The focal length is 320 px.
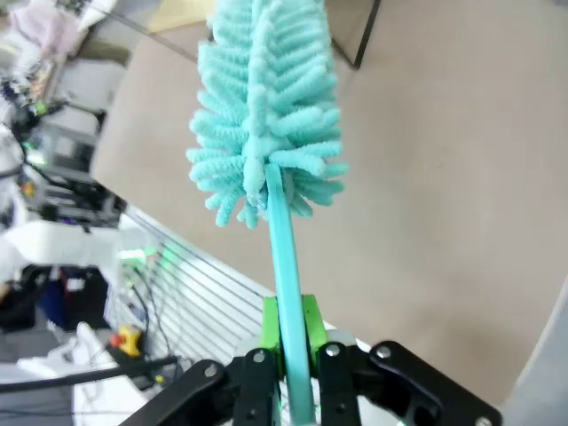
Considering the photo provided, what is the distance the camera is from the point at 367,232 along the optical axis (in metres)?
0.437

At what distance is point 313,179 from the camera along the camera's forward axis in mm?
155

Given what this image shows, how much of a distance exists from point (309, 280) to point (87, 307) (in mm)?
1765

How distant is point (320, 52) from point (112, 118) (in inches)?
38.73

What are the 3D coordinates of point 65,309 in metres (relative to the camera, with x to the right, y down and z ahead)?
(-1.270, 0.513, 1.588)

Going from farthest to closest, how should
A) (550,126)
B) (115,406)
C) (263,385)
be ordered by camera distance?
(115,406), (550,126), (263,385)

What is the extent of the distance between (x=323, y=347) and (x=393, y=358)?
0.078 ft

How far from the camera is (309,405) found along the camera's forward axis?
0.324 ft

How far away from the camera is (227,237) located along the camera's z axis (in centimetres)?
57.4

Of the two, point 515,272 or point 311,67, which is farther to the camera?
point 515,272

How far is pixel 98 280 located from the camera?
174.0cm

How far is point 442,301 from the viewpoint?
0.356m

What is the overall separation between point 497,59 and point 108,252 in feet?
3.004

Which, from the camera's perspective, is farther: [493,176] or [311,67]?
[493,176]

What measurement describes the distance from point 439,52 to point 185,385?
19.18 inches

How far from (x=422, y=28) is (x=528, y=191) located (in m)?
0.286

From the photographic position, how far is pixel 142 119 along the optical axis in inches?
31.23

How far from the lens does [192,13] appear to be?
501mm

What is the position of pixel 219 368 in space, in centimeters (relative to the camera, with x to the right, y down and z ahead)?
(-1.9, 4.6, 9.5)

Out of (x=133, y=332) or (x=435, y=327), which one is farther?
(x=133, y=332)

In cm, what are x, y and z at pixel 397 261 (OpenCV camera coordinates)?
(15.5, 5.0, 40.3)

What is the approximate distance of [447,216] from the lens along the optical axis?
36.3 cm

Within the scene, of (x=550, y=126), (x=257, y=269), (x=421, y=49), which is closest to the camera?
(x=550, y=126)
